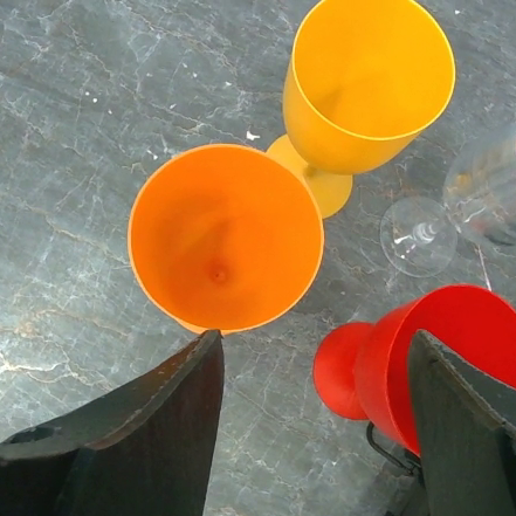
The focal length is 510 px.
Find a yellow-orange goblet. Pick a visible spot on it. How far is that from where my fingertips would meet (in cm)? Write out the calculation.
Where the fingertips would meet: at (315, 339), depth ≈ 15.0 cm
Yellow-orange goblet: at (369, 81), depth ≈ 30.7 cm
Ahead = object depth - fingertip depth = 30.7 - 15.0 = 15.7 cm
Right of the fingertips ≈ 3.1 cm
Down from the fingertips ≈ -13.9 cm
Straight-line distance = sqrt(ahead^2 + right^2 + down^2) = sqrt(15.7^2 + 3.1^2 + (-13.9)^2) = 21.2 cm
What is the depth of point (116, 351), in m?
0.353
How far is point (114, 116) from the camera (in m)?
0.376
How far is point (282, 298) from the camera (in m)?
0.233
